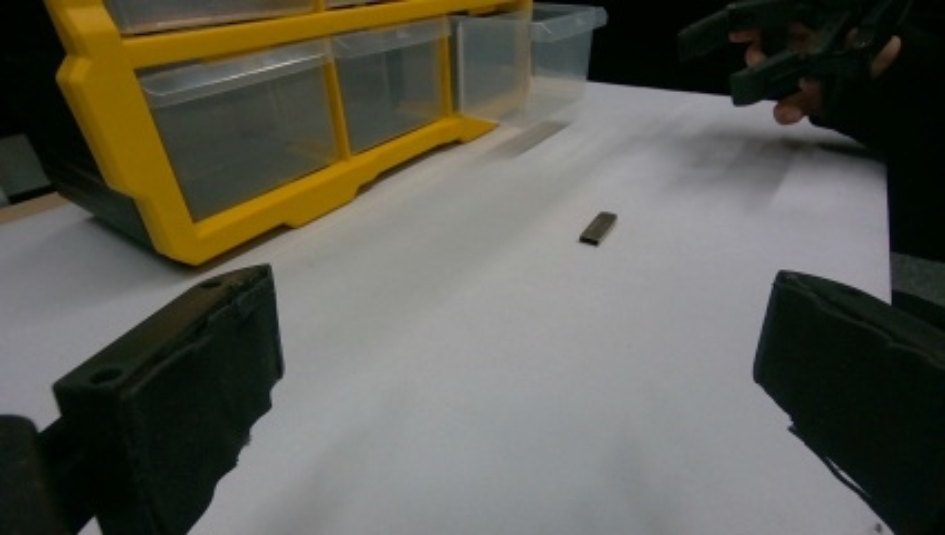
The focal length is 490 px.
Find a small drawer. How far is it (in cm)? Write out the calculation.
Pixel: (241, 112)
Endpoints: (232, 58), (259, 193)
Size in the image = sqrt((259 - 232)^2 + (193 - 58)^2) = 138 px
True size: about 7.8 cm
Depth = focal length * true size / size in the image = 490 * 7.8 / 138 = 27.7 cm
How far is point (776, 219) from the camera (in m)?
0.31
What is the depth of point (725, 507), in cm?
15.2
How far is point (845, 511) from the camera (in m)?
0.15
